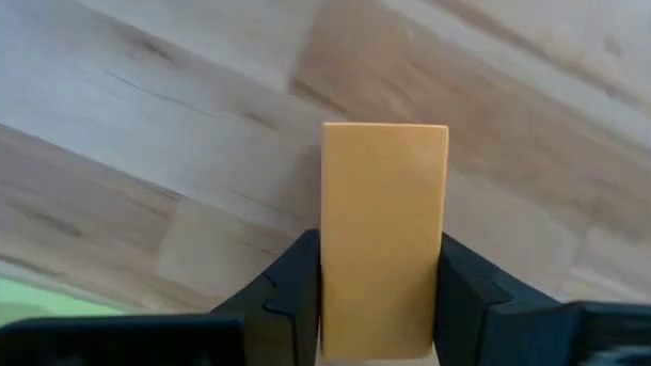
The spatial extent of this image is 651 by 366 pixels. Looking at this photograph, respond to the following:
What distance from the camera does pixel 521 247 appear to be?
0.124 metres

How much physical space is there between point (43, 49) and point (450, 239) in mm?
135

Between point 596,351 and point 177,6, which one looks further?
point 177,6

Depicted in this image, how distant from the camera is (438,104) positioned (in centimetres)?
11.5

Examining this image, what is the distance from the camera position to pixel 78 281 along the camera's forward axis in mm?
121

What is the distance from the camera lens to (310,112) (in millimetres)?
115

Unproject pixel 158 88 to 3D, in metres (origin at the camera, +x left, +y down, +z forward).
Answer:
(0.054, -0.030, 0.112)

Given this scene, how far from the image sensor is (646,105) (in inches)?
4.63

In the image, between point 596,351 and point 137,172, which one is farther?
point 137,172

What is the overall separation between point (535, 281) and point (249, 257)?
10.6 cm

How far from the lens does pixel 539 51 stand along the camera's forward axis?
0.114 metres

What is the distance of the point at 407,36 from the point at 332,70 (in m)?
0.027

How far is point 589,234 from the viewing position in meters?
0.124

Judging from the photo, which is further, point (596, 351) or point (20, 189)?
point (20, 189)

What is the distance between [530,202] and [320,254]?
0.083 metres

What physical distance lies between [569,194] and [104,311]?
17.0cm

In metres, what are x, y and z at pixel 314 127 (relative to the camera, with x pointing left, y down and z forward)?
(0.004, -0.018, 0.115)

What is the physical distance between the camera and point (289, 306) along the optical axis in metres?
0.065

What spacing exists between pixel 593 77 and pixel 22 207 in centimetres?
19.8

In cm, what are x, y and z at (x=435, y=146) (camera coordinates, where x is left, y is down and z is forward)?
(-2.5, -0.8, 7.9)

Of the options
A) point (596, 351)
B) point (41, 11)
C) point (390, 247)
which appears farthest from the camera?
point (41, 11)

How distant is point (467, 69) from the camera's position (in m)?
0.114

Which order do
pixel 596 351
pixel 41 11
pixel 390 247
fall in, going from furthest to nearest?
pixel 41 11 > pixel 390 247 > pixel 596 351
